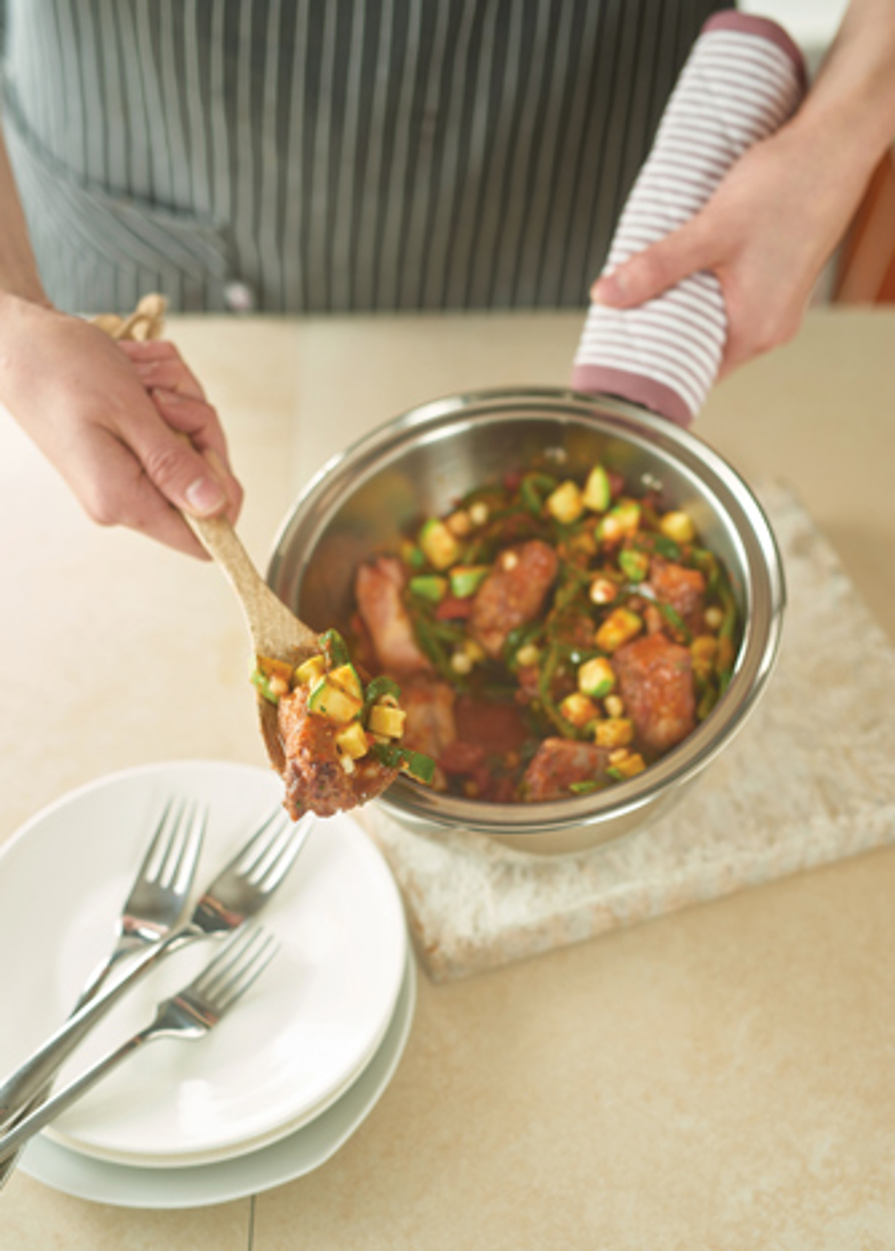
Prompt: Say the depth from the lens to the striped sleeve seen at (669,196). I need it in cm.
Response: 85.4 cm

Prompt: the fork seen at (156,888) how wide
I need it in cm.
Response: 2.4 cm

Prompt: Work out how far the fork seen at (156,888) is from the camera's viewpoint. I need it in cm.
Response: 73.7 cm

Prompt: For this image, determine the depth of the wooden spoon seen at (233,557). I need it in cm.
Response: 73.8 cm

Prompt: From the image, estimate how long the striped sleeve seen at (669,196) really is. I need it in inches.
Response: 8.0 in

